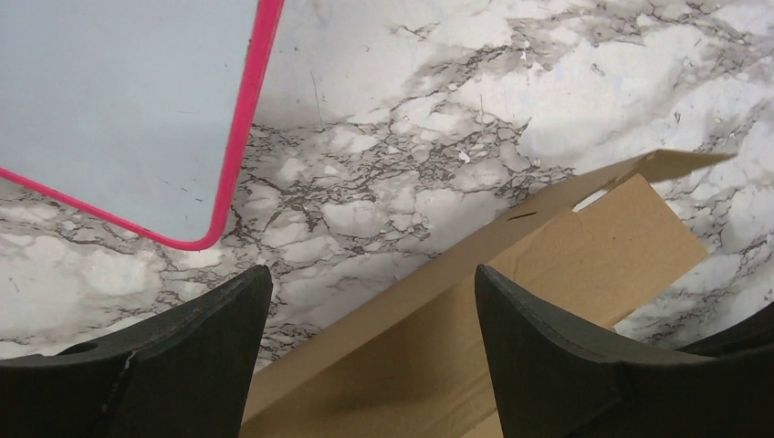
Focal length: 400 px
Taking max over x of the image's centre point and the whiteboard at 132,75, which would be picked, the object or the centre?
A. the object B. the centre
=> B
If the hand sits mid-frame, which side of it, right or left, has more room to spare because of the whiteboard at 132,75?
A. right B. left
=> A
